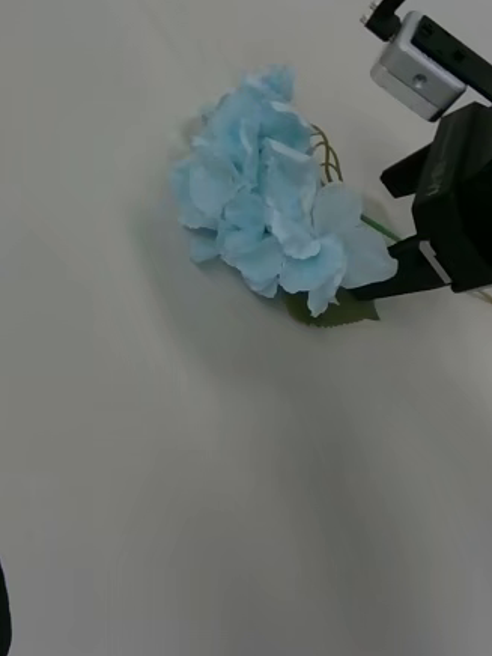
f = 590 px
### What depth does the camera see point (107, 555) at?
Approximately 29.5 centimeters.

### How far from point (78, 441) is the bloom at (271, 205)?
Approximately 15.4 centimeters.

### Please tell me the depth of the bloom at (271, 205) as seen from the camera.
Approximately 29.6 centimeters.

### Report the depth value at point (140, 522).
Approximately 30.4 centimeters.

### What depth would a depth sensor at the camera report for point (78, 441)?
Approximately 30.5 centimeters.

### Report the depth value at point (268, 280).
Approximately 32.3 centimeters.

